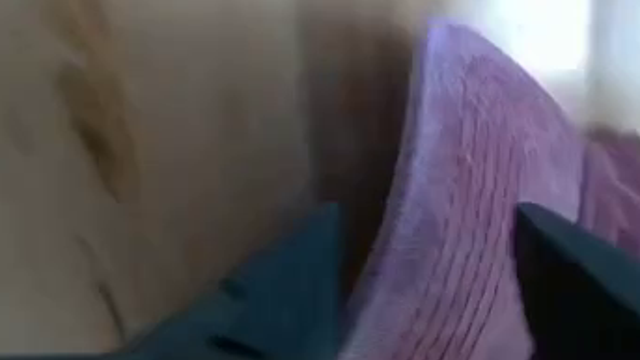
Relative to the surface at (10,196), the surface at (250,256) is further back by 4.1 centimetres.
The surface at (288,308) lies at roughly 7.1 centimetres from the camera.
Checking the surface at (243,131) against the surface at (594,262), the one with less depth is the surface at (594,262).
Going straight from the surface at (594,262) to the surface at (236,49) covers 10.6 centimetres.
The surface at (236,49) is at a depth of 15.5 centimetres.
